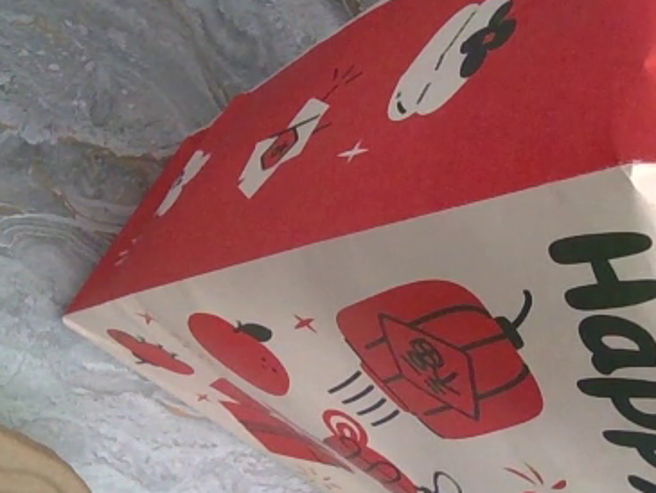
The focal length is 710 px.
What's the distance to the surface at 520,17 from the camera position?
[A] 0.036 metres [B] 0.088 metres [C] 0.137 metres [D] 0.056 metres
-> [C]
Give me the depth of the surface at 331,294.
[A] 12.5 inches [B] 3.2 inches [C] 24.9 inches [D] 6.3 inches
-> [D]
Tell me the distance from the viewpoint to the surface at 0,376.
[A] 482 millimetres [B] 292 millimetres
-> [B]
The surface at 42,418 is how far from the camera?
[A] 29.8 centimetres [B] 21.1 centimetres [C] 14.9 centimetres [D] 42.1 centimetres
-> [A]
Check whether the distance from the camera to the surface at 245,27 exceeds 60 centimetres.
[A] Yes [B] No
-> [B]
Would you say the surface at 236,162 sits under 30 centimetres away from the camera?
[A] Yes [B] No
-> [A]
